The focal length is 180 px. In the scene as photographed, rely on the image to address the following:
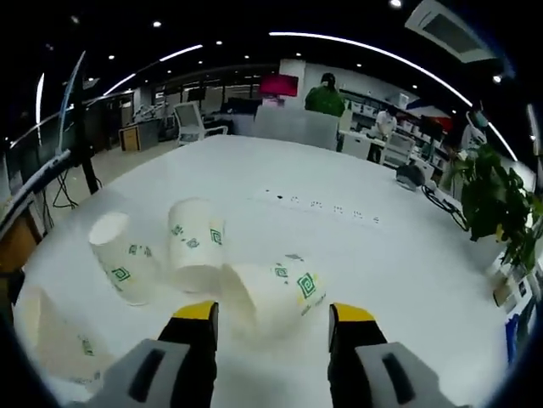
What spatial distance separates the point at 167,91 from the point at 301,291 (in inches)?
252.78

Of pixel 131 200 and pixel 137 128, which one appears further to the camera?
pixel 137 128

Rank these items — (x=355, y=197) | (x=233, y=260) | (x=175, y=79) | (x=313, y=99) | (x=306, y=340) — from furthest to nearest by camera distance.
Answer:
(x=175, y=79) → (x=313, y=99) → (x=355, y=197) → (x=233, y=260) → (x=306, y=340)

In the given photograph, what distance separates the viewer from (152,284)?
0.494ft

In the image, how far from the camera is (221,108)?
3.588m

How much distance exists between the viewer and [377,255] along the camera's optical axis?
237mm

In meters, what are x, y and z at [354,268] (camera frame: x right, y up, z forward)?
(0.110, -0.069, 0.214)

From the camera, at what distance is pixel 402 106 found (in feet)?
9.681

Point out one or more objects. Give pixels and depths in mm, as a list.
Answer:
- inverted cup (195, 245): 151 mm
- tilted cup (123, 259): 115 mm
- tipped cup (276, 289): 114 mm

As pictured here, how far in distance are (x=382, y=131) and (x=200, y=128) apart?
296.1cm

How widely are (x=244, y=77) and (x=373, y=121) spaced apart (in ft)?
11.674

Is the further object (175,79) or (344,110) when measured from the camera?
(175,79)

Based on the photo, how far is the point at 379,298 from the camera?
174 mm

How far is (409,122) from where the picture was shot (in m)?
3.118

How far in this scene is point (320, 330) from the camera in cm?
14.5

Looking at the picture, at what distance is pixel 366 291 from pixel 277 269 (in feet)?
0.443

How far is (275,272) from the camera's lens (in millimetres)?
125

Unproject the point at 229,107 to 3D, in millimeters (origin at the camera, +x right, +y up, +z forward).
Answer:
(-990, 2537, 3486)
